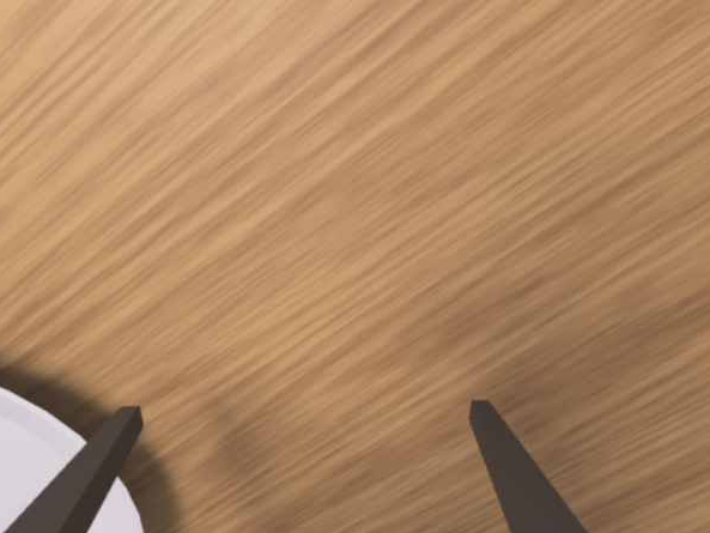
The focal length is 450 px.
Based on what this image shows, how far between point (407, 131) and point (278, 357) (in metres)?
0.101

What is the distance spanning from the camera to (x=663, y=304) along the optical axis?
0.595ft

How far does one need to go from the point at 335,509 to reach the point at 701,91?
0.224 m

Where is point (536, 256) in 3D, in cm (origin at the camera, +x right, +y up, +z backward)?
(6.9, 0.4, -17.2)

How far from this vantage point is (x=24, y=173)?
15.5 centimetres

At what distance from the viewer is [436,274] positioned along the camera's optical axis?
0.570 ft

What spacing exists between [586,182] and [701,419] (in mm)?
129

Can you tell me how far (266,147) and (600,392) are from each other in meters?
0.171

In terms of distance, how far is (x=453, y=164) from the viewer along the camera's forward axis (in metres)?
0.159

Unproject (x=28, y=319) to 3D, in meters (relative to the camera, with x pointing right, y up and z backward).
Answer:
(-0.127, -0.020, -0.175)

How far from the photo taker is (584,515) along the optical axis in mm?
223

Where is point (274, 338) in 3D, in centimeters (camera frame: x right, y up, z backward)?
(-3.2, -2.9, -18.2)

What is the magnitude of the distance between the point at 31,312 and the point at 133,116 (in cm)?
8.8

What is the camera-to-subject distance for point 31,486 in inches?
7.90

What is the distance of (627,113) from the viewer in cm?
15.4

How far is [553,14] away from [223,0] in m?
0.103

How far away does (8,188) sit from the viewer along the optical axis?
0.157m

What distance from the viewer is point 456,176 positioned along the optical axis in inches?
6.30
